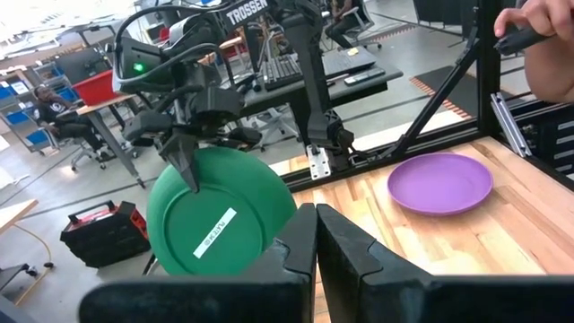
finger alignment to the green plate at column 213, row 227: 11.4 cm left / 16.1 cm down
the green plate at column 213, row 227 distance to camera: 39.6 cm
